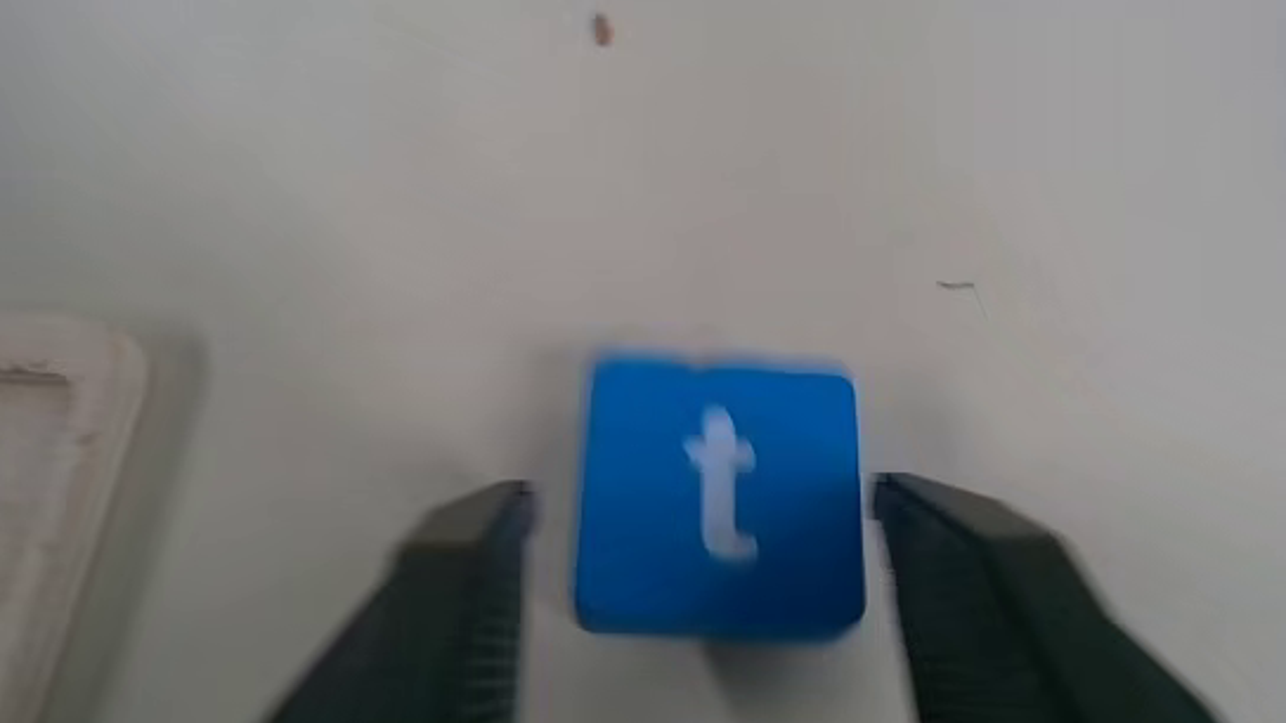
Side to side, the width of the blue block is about 0.033 metres.
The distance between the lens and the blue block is 0.111 metres.
